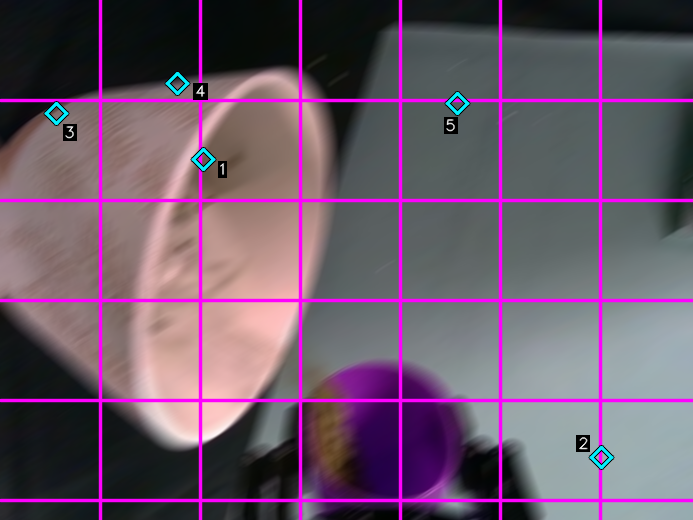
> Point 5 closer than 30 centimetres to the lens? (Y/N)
N
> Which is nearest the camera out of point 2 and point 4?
Point 4
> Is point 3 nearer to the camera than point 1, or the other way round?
Point 3
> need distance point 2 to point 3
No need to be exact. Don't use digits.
Seventy-eight centimetres
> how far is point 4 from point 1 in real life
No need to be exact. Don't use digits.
Seven centimetres
